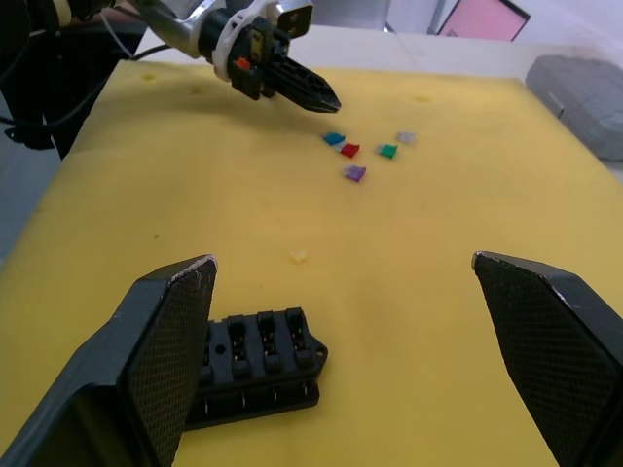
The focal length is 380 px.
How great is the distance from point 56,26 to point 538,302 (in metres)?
0.40

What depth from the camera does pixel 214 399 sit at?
0.602 ft

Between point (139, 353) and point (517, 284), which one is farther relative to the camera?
point (517, 284)

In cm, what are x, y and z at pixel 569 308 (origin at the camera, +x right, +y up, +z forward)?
(4.5, -1.4, 6.7)

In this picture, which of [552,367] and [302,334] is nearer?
[552,367]

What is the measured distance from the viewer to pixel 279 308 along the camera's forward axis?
237 mm

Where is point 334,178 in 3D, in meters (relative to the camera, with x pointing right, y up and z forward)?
(0.016, 0.046, 0.334)

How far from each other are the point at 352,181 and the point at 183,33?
0.694 ft

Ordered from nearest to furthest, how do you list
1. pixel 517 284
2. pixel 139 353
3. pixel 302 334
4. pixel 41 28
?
pixel 139 353 < pixel 517 284 < pixel 302 334 < pixel 41 28

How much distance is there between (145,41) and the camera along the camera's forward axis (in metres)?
0.49

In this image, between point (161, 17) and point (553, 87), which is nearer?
point (161, 17)

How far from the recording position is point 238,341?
19.7 centimetres

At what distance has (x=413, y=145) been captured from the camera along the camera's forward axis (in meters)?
0.39

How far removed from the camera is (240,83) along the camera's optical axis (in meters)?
0.36

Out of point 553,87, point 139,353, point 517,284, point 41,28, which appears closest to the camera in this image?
point 139,353

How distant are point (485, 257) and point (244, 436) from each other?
0.15 metres

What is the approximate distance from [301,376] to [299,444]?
0.106ft

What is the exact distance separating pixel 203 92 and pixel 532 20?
0.95 metres

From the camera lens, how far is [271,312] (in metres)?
0.20

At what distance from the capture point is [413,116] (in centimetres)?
42.8

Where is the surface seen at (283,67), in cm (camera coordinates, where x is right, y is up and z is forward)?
(-3.0, 15.2, 35.2)

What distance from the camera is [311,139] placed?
0.37 meters
